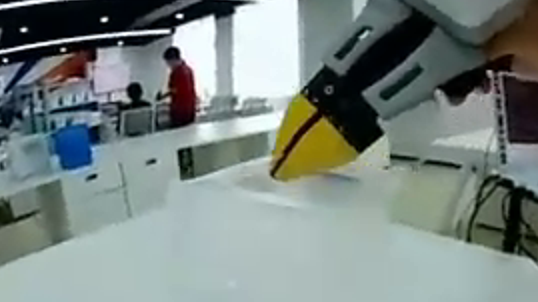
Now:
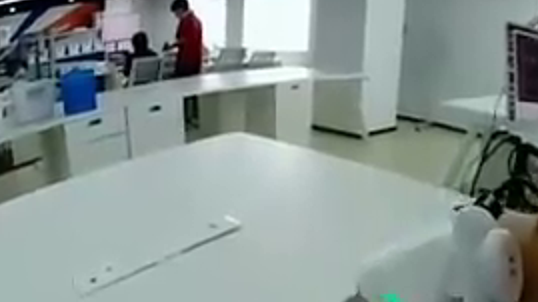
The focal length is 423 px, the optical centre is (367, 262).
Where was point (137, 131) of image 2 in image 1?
[133, 185]
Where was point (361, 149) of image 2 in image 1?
[356, 192]
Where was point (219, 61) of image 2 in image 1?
[211, 109]
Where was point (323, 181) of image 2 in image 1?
[320, 236]
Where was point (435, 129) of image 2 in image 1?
[429, 166]
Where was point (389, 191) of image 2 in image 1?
[386, 243]
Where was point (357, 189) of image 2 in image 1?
[354, 243]
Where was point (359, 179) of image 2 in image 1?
[356, 232]
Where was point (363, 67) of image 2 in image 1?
hidden
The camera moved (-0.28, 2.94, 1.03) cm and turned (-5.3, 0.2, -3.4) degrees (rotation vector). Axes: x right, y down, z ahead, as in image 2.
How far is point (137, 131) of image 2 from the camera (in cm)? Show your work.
Match in image 1: (133, 185)
Lens distortion: too large to triangulate
Depth: about 219.2 cm
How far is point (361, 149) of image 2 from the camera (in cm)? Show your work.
Match in image 1: (356, 192)
Lens distortion: small
With the camera's turn undone = (356, 192) rotated by (5.3, -0.2, 3.4) degrees = (360, 150)
Parallax in x = 360 - 361 = -1 px, too small to triangulate
Depth: about 385.4 cm
